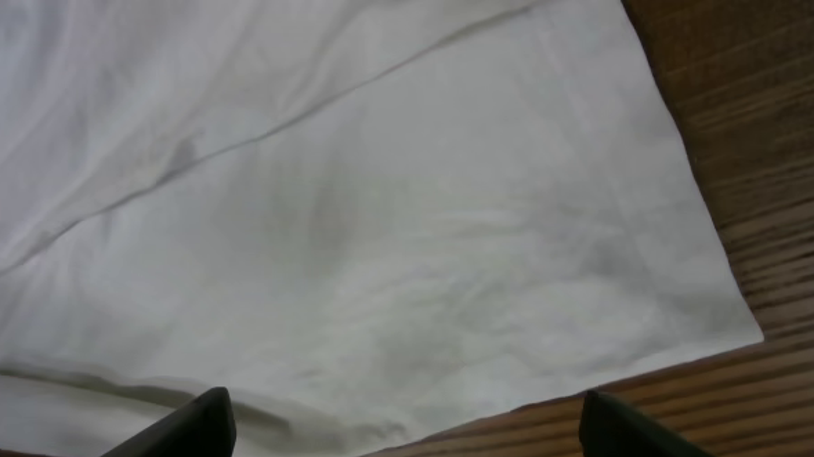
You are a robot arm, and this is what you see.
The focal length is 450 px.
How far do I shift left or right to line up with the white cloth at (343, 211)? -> Left by 31 mm.
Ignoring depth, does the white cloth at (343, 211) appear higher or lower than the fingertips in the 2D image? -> Higher.
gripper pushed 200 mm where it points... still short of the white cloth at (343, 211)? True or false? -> False.
